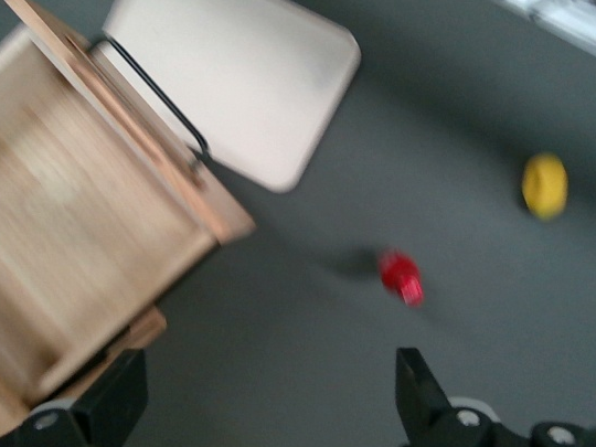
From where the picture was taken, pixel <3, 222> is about 45 cm away.
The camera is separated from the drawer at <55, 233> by 45 cm.
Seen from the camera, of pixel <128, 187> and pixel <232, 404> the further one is pixel <232, 404>.
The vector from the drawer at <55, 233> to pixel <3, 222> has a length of 6 cm.
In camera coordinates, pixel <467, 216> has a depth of 67 cm.
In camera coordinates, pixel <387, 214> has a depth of 68 cm.
